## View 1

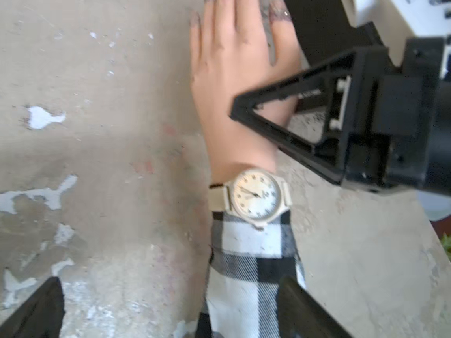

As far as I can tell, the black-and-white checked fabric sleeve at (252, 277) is 17.9 cm from the camera.
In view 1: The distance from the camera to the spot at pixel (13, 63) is 20.5 cm.
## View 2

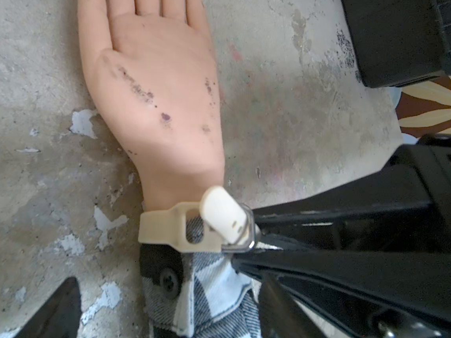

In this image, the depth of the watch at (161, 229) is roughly 13.0 cm.
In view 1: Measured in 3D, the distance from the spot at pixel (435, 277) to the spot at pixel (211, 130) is 44.1 cm.
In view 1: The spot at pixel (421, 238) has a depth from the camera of 48.5 cm.
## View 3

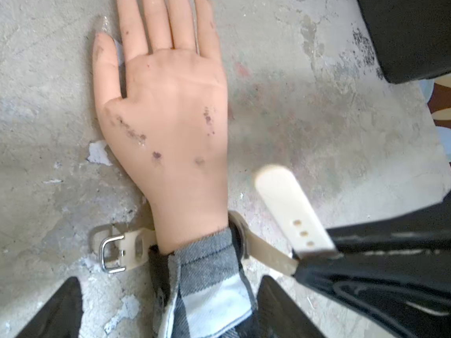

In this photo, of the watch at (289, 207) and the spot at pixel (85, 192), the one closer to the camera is the watch at (289, 207).
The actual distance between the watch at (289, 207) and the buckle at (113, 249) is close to 11.6 cm.
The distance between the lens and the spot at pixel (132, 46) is 16.8 cm.
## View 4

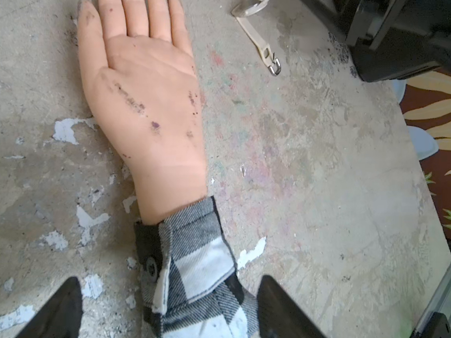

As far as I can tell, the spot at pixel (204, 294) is 14.6 cm from the camera.
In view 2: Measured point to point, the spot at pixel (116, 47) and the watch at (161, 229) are 9.6 cm apart.
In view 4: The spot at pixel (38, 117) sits 14.4 cm from the camera.
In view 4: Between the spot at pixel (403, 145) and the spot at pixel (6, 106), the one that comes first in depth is the spot at pixel (6, 106).
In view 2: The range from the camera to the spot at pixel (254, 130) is 25.5 cm.
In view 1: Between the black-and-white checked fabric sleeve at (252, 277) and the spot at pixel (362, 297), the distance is 24.9 cm.
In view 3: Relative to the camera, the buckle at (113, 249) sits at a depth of 16.2 cm.
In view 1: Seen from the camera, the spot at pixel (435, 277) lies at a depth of 47.1 cm.
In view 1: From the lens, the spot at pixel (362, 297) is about 36.9 cm away.
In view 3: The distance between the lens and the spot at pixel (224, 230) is 17.0 cm.
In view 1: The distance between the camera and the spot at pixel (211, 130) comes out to 20.8 cm.
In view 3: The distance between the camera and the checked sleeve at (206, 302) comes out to 14.9 cm.
